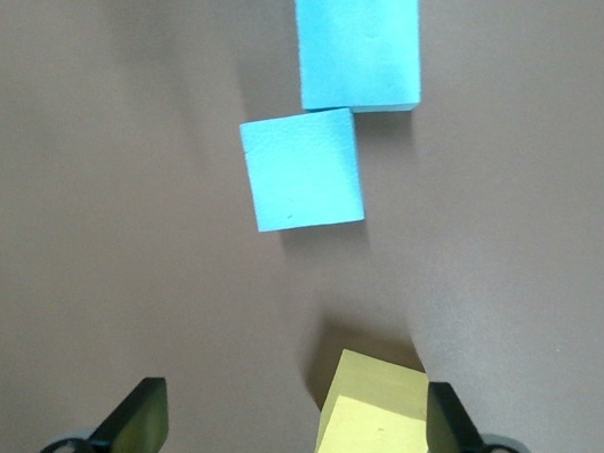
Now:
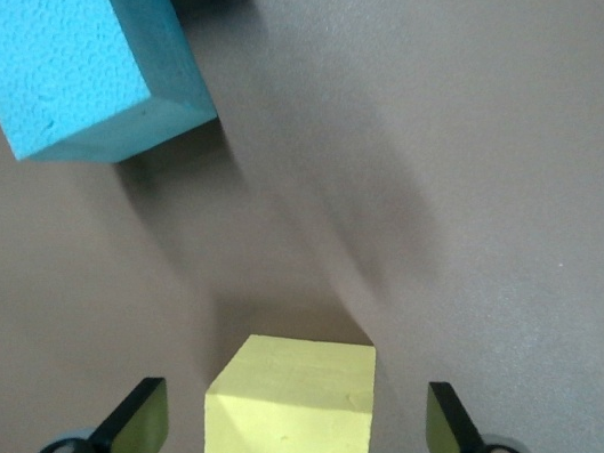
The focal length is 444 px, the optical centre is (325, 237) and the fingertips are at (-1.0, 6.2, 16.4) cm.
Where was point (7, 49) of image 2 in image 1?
[276, 164]
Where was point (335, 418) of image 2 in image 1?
[416, 425]
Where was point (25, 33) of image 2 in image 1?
[291, 159]
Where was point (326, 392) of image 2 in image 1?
[408, 406]
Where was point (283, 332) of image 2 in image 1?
[367, 352]
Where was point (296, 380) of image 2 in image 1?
[387, 393]
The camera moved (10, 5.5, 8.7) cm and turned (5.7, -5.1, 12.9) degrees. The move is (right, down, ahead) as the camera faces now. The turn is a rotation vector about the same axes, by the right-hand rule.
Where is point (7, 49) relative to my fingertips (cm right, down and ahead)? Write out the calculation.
Match in image 1: (276, 164)
Lens distortion: small
Corrected for the turn = (276, 164) rotated by (-5.7, 5.1, -12.9) degrees = (306, 217)
Disparity in x = 306 − 7 = 299 px
Pixels from centre = 306 − 325 = -19 px
Depth = (focal length × move right − pixels from centre × move ahead) ÷ disparity = (444 × 10 − (-19) × 8.7) ÷ 299 = (4440 − (-165.3)) ÷ 299 = 4605.3 ÷ 299 = 15.4 cm
Right of the camera ≈ -11.2 cm
Down from the camera ≈ -6.6 cm
Offset = (right, down, depth) − fingertips = (-11.2, -6.6, 15.4) − (-1.0, 6.2, 16.4) = (-10.2, -12.8, -1.0) cm
Is that point where the fingertips would close? no
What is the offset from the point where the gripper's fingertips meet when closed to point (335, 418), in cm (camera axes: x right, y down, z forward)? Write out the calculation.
Match in image 1: (416, 425)
Lens distortion: small
Corrected for the turn = (416, 425) rotated by (-5.7, 5.1, -12.9) degrees = (512, 453)
Disparity in x = 512 − 335 = 177 px
Pixels from centre = 512 − 325 = 187 px
Depth = (focal length × move right − pixels from centre × move ahead) ÷ disparity = (444 × 10 − 187 × 8.7) ÷ 177 = (4440 − 1626.9) ÷ 177 = 2813.1 ÷ 177 = 15.9 cm
Right of the camera = (x − centre x) × depth ÷ focal length = (335 − 325) × 15.9 ÷ 444 = 0.4 cm
Down from the camera = (y − centre y) × depth ÷ focal length = (418 − 237) × 15.9 ÷ 444 = 6.5 cm
Offset = (right, down, depth) − fingertips = (0.4, 6.5, 15.9) − (-1.0, 6.2, 16.4) = (1.4, 0.3, -0.5) cm
Is that point where the fingertips would close? yes
